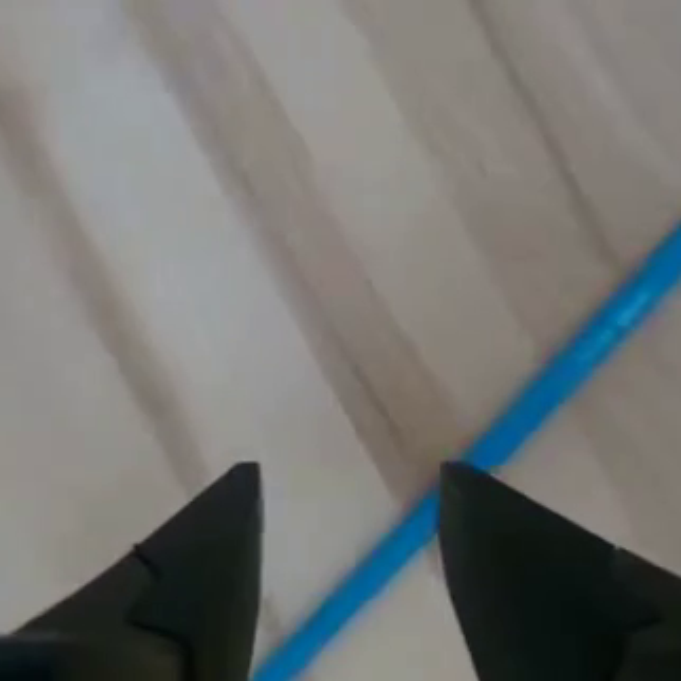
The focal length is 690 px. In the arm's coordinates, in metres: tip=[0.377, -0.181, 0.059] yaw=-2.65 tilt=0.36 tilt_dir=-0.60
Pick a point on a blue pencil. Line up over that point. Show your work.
Blue pencil: pixel (500, 449)
Going straight down, the gripper lands at: (378, 447)
Offset right in the picture ~ 0.029 m
Offset up in the picture ~ 0.001 m
Picture right, in the arm's axes = (cos(yaw), sin(yaw)) = (cos(-2.65), sin(-2.65)) = (-0.882, -0.472)
Picture up, in the arm's axes = (-sin(yaw), cos(yaw)) = (0.472, -0.882)
Move = offset right * picture right + offset up * picture up = 0.029 * (-0.882, -0.472) + 0.001 * (0.472, -0.882) = (-0.025, -0.015) m
Goal = tip + move = (0.377, -0.181) + (-0.025, -0.015) = (0.352, -0.196) m
Distance to move = sqrt((-0.025)**2 + (-0.015)**2) = 0.029 m
Lined up to begin with (within 0.02 m)? 0.029 >= 0.02, so no
